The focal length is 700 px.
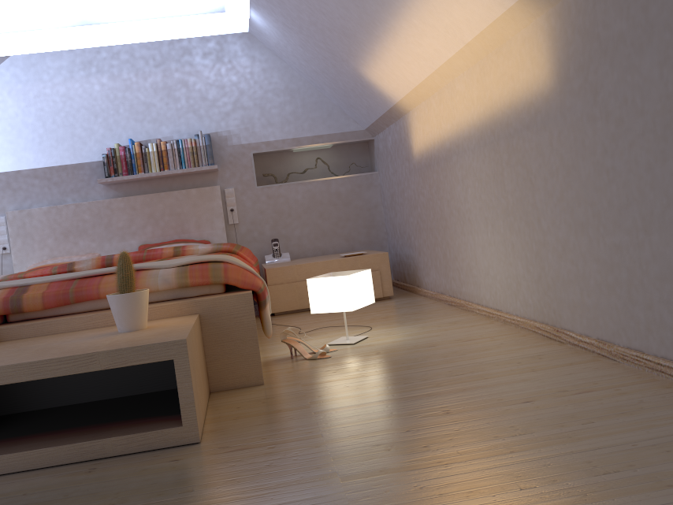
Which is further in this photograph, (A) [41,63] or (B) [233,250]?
(A) [41,63]

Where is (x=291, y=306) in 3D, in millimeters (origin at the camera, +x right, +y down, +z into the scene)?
(-305, 366, 4773)

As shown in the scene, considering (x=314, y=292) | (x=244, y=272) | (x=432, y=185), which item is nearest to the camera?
(x=244, y=272)

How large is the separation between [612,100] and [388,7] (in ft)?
5.06

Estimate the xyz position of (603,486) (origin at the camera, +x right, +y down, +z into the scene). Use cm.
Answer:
(52, 46, 139)

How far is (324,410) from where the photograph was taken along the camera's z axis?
2209mm

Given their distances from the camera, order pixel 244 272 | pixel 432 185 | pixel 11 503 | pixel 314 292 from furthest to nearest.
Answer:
pixel 432 185 → pixel 314 292 → pixel 244 272 → pixel 11 503

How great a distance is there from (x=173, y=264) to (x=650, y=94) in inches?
72.2

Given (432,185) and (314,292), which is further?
(432,185)

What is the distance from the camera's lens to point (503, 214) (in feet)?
10.6

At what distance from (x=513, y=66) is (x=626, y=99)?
2.73 feet

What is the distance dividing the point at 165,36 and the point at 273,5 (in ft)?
4.37

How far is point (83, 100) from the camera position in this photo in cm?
546

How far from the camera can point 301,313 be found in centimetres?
475

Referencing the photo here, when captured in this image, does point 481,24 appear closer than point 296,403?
No

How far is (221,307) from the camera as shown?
8.70ft

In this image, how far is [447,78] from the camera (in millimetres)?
3683

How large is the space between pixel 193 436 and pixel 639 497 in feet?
3.93

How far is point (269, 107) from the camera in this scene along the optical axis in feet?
18.6

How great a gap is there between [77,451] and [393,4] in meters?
2.45

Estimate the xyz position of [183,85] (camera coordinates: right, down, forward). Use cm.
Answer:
(-123, -134, 556)

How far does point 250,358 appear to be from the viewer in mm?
2671

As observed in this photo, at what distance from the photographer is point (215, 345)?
265cm
